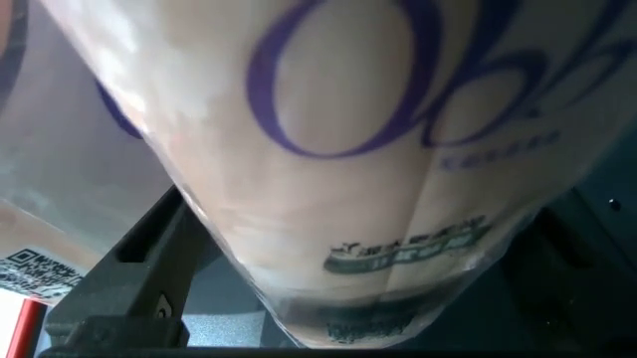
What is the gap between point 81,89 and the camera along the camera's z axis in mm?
96

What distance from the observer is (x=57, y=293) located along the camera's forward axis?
0.12 m

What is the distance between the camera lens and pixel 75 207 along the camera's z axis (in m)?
0.10

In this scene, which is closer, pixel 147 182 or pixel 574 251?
pixel 574 251

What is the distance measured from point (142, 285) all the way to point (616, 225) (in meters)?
0.20

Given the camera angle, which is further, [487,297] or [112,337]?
[487,297]

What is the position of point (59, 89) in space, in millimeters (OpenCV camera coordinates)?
(-71, -25, 90)

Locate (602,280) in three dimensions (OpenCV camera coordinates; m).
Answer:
(0.062, 0.022, 0.070)

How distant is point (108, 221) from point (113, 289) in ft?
0.18

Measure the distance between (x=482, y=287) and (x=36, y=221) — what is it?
0.18 meters

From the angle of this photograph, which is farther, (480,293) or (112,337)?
(480,293)

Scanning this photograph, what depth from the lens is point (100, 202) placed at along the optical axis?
4.29 inches

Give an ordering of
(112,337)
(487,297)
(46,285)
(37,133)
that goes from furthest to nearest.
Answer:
(487,297), (46,285), (37,133), (112,337)

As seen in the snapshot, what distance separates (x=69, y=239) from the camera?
0.342 feet

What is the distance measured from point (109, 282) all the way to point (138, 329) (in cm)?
1.4

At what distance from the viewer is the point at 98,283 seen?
0.227 feet

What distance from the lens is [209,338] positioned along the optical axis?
14.5 centimetres

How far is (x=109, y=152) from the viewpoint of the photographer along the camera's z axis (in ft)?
0.36

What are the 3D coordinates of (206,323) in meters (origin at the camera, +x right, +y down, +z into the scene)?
(-0.050, 0.066, 0.148)

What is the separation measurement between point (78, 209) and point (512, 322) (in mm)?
180

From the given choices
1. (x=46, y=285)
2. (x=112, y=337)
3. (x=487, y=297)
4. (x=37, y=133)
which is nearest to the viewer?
(x=112, y=337)

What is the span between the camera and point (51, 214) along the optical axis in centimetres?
9.6

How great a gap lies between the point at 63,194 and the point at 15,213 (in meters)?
0.01
